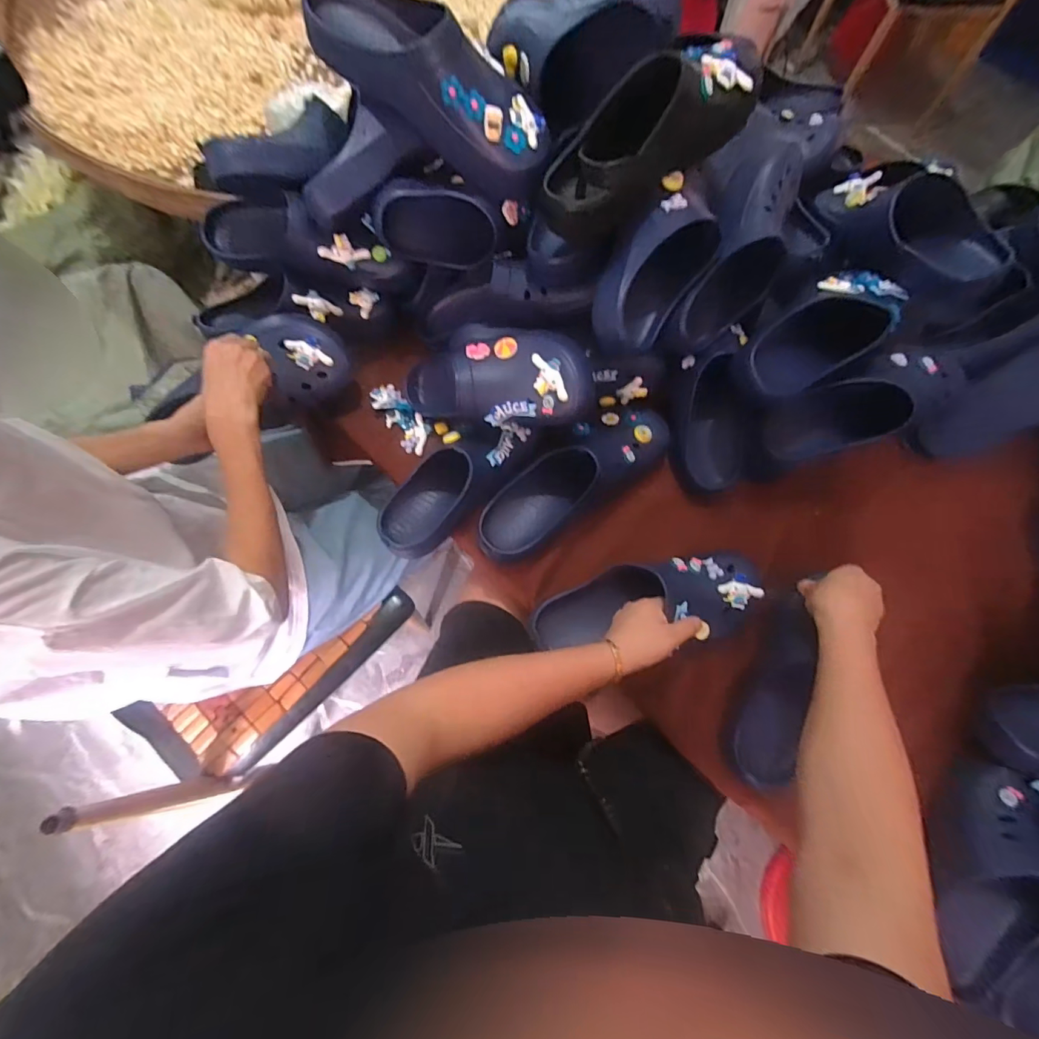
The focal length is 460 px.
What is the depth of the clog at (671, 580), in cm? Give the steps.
Opposite edges: (530, 615), (765, 593)
True size ≈ 28.9 cm
Size in pixels = √((765 − 530)² + (615 − 593)²) = 236 px
Depth = focal length × true size / size in pixels = 460 × 28.9 / 236 = 56.3 cm
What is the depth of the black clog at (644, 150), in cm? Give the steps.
Opposite edges: (542, 218), (751, 47)
True size ≈ 29.6 cm
Size in pixels = √((751 − 542)² + (218 − 47)²) = 270 px
Depth = focal length × true size / size in pixels = 460 × 29.6 / 270 = 50.4 cm
